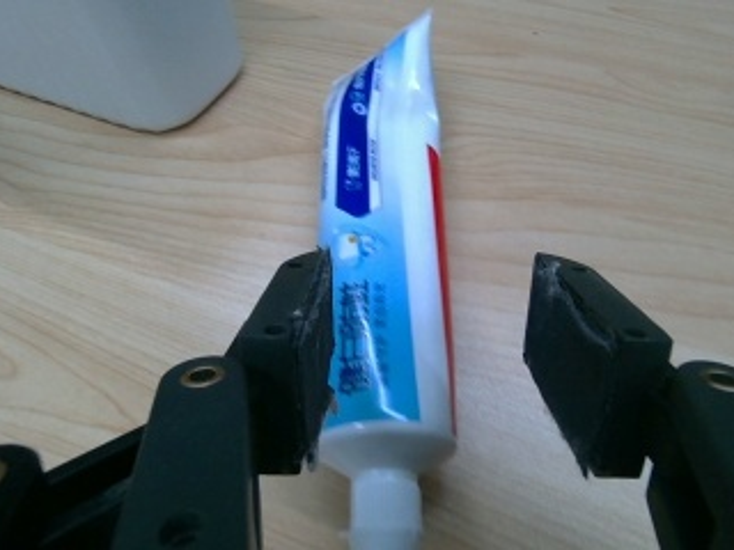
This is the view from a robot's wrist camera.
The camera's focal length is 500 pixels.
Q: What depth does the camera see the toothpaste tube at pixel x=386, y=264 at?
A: 14 cm
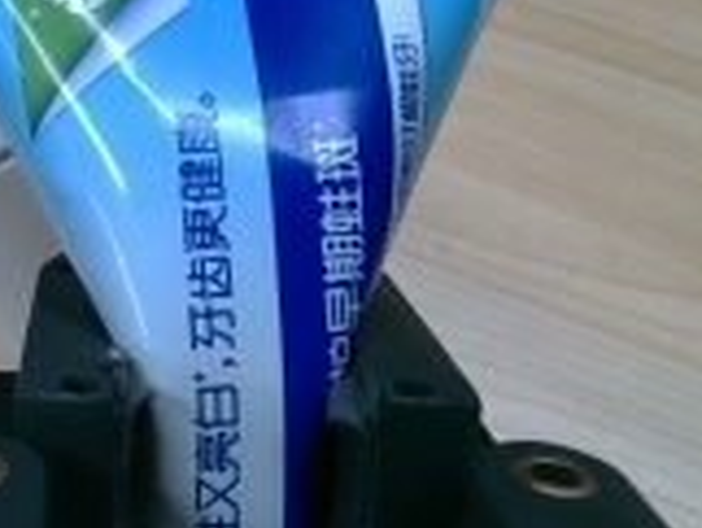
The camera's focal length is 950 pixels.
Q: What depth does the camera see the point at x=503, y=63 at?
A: 31 cm
